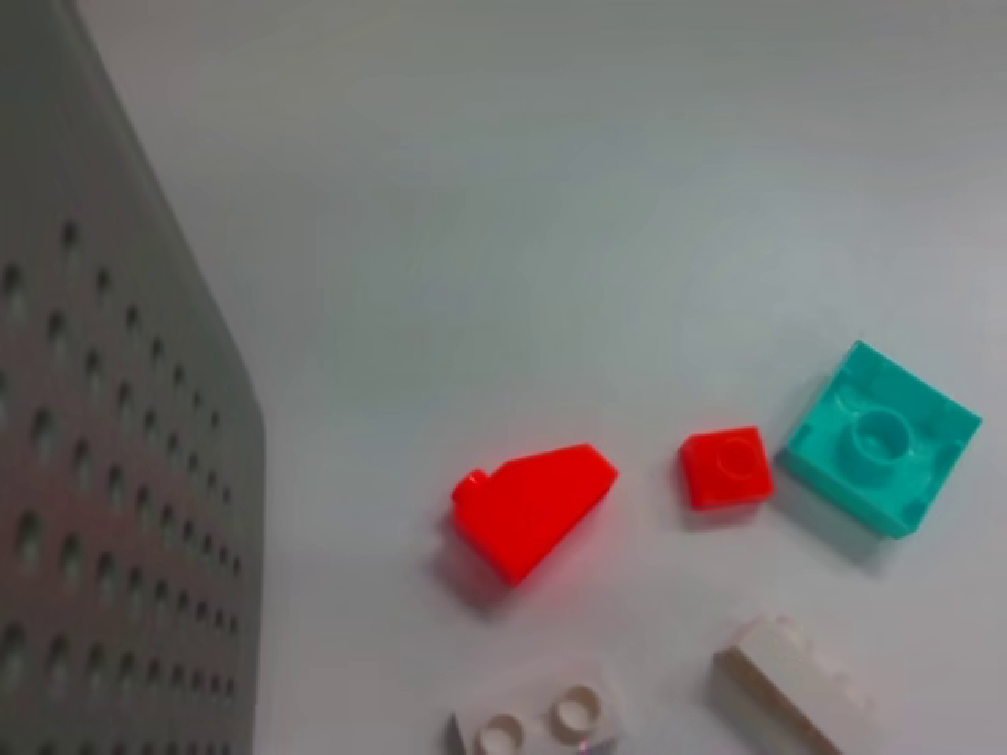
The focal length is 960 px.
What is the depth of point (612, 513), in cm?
21.6
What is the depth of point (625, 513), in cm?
21.6
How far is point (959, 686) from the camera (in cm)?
20.5
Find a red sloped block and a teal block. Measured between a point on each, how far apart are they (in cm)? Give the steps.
Red sloped block: pixel (534, 507), depth ≈ 20.2 cm
Teal block: pixel (874, 439), depth ≈ 21.8 cm
Gap across the image ≈ 7.9 cm
Depth gap = 21.8 - 20.2 = 1.6 cm
Total distance = sqrt(gap across the image^2 + depth gap^2) = sqrt(7.9^2 + 1.6^2) = 8.1 cm
